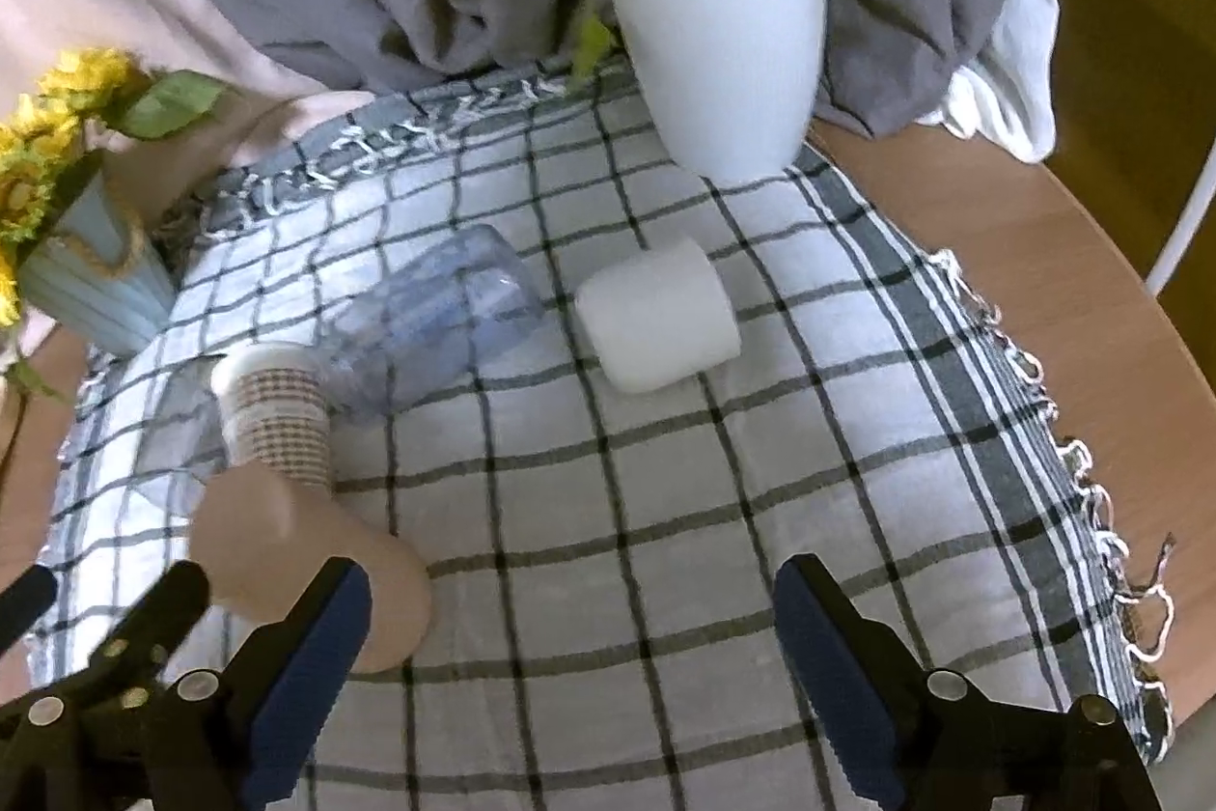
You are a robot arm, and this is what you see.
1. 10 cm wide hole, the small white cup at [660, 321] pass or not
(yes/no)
yes
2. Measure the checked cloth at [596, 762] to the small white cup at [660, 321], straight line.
19.5 cm
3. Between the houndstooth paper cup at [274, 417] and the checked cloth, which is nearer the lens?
the checked cloth
